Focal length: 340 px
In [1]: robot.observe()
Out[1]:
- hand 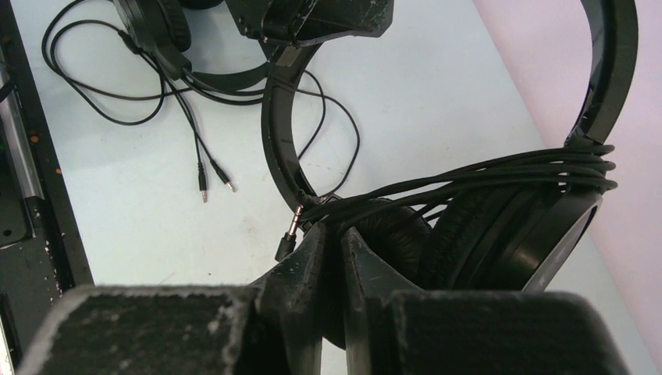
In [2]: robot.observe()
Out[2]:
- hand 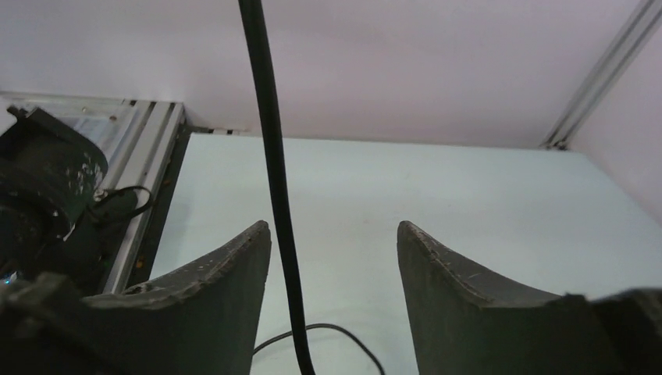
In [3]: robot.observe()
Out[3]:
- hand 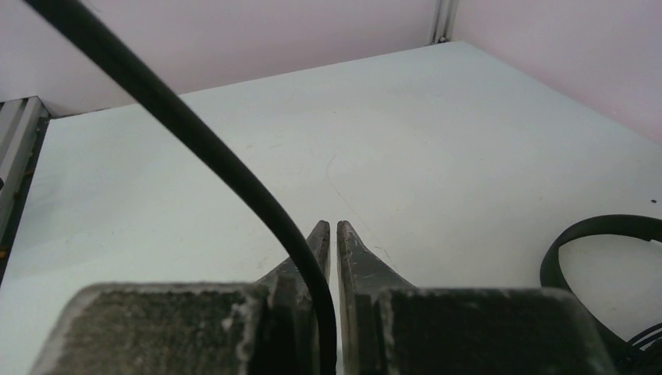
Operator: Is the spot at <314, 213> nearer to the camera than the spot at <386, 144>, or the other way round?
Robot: spot at <314, 213>
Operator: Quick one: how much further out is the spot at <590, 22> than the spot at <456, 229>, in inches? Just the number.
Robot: 5.2
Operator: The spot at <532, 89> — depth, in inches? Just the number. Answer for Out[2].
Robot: 24.2
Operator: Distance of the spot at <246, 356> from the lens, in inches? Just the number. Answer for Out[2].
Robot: 4.2
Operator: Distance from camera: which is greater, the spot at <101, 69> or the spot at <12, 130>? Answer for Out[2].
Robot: spot at <101, 69>
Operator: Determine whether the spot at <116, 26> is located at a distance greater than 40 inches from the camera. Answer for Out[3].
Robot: no
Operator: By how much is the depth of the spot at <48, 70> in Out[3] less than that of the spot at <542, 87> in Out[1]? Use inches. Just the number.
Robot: 3.8
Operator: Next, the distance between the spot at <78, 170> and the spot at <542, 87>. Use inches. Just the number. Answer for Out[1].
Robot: 27.4
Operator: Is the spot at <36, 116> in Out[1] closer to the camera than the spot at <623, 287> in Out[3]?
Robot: no
